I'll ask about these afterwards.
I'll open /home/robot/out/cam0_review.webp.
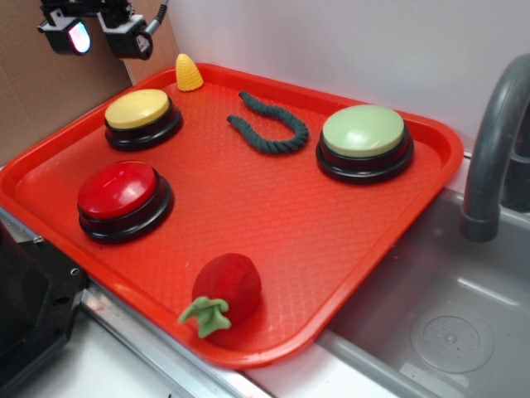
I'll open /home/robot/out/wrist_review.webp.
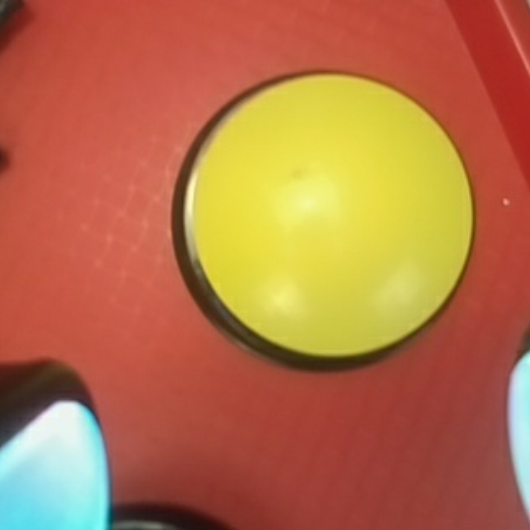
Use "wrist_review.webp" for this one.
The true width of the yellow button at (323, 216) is 7.1 centimeters.
